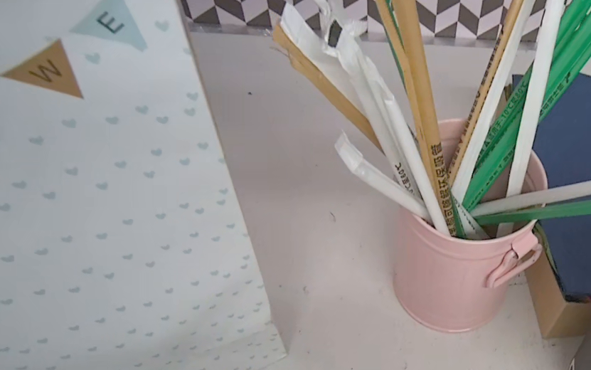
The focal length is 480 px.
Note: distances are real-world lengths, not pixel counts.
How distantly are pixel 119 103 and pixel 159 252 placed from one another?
7.0 cm

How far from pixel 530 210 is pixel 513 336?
0.126 metres

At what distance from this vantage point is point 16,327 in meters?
0.231

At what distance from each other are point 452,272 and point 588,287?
10.0 centimetres

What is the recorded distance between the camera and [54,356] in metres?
0.251

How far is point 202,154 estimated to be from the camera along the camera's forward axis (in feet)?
0.674

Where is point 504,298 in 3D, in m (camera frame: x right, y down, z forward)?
(0.163, 0.082, 0.348)

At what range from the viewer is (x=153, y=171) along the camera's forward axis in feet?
0.667

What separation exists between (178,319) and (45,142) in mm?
111

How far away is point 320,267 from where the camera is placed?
385 mm

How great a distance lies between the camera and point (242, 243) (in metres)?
0.247

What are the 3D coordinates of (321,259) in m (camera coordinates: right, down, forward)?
(0.022, 0.056, 0.390)

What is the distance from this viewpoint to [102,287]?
233 millimetres

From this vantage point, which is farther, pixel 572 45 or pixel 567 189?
pixel 572 45

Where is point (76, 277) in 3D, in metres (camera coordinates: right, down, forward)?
(-0.080, 0.037, 0.225)

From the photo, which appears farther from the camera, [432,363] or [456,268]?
[432,363]

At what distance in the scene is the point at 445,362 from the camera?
0.323 metres

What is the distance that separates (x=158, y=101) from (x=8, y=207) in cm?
5.7

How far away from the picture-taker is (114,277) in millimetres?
232

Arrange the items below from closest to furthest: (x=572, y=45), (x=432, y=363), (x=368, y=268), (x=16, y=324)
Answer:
1. (x=16, y=324)
2. (x=572, y=45)
3. (x=432, y=363)
4. (x=368, y=268)

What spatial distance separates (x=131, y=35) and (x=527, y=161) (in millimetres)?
222

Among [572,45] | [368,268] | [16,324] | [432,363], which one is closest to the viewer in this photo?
[16,324]
